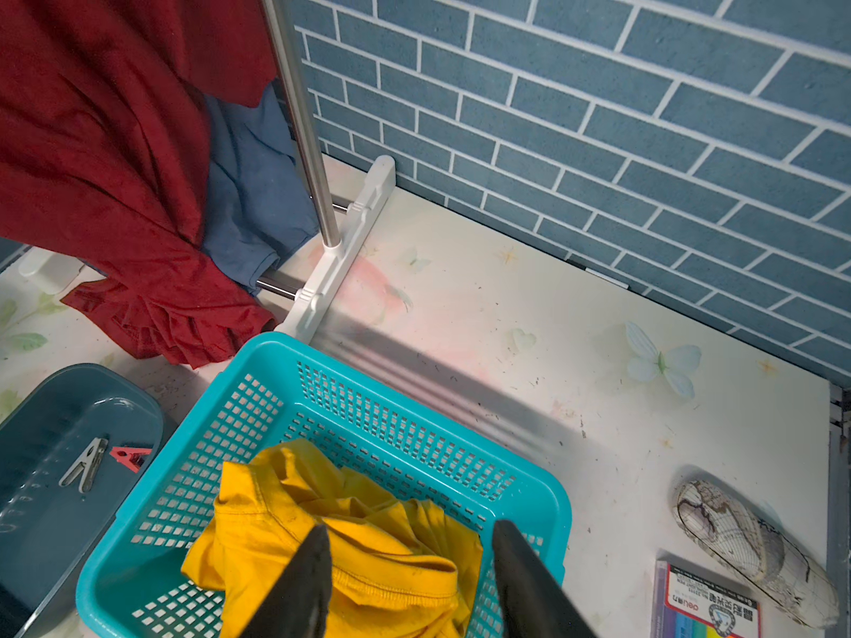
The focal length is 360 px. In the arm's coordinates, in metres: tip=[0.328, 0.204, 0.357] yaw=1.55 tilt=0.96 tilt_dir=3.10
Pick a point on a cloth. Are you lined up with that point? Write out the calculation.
Cloth: pixel (404, 552)
Spot straight below the gripper: (400, 541)
Error right in the picture ≈ 0.003 m
Error up in the picture ≈ -0.008 m
Picture right, in the arm's axes = (cos(yaw), sin(yaw)) = (cos(1.55), sin(1.55)) = (0.021, 1.000)
Picture up, in the arm's axes = (-sin(yaw), cos(yaw)) = (-1.000, 0.021)
Move = error right × picture right + error up × picture up = 0.003 × (0.021, 1.000) + (-0.008) × (-1.000, 0.021) = (0.008, 0.003) m
Goal = tip + move = (0.328, 0.204) + (0.008, 0.003) = (0.336, 0.207) m
Distance to move = √(0.008² + 0.003²) = 0.009 m
Lined up (within 0.02 m)? 0.009 < 0.02, so yes
